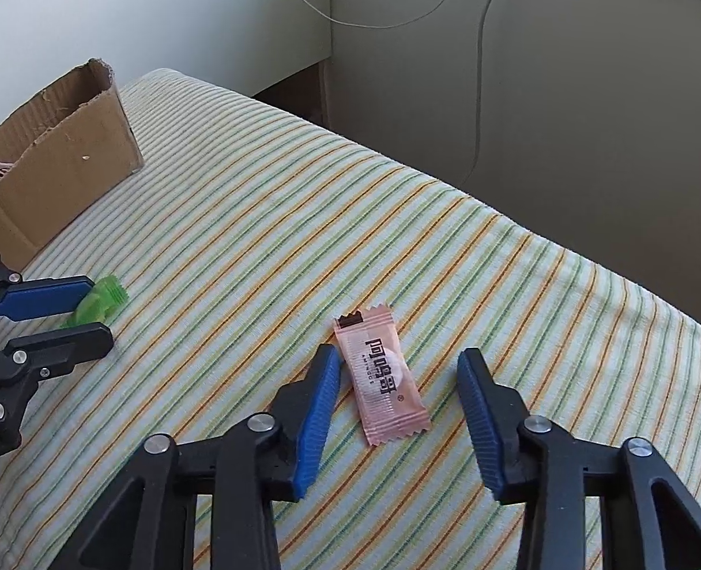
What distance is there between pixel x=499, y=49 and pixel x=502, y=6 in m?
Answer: 0.062
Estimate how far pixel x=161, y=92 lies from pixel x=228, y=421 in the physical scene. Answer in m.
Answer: 0.302
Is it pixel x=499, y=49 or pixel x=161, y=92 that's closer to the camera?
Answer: pixel x=161, y=92
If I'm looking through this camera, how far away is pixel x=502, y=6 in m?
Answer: 0.306
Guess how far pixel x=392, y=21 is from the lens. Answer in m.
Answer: 0.423
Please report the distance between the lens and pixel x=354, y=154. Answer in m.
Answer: 0.188
